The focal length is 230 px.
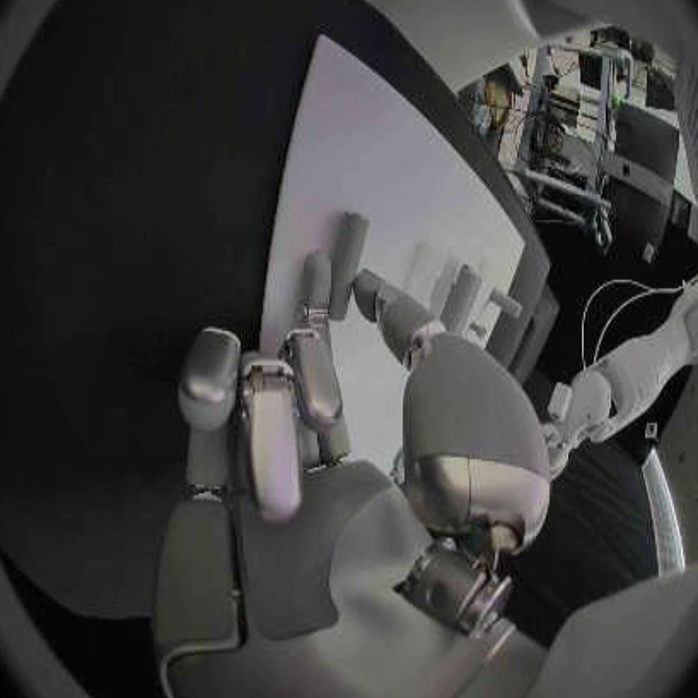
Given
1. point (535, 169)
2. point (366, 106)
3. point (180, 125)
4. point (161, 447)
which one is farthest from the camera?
point (535, 169)

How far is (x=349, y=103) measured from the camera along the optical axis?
8.9 cm

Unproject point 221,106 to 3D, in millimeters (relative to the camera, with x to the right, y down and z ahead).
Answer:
(-56, -83, 67)

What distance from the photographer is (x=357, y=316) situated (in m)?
0.157

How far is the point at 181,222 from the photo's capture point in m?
0.082

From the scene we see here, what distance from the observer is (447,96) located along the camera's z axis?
0.113m

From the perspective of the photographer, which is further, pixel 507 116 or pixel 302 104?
pixel 507 116

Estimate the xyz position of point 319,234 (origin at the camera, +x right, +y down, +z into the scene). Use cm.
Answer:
(-1.6, -4.9, 11.5)

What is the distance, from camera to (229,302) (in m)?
0.112

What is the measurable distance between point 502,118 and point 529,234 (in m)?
1.237

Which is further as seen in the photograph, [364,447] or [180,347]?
[364,447]

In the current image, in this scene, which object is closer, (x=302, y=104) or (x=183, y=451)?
(x=302, y=104)

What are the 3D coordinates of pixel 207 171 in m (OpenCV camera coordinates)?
(-0.064, -0.063, 0.078)

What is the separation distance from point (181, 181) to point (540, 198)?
5.187ft

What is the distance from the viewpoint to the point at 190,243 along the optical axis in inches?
3.47

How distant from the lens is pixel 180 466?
135 millimetres

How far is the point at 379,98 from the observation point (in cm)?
9.4

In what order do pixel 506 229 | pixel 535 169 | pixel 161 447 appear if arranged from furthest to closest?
pixel 535 169 > pixel 506 229 > pixel 161 447

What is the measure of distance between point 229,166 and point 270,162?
2.0 cm

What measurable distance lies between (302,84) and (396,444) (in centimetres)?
32.2

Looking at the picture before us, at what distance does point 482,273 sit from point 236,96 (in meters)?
0.257

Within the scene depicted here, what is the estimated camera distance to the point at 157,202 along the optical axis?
7.2 centimetres

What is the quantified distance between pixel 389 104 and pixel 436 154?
5.0 cm
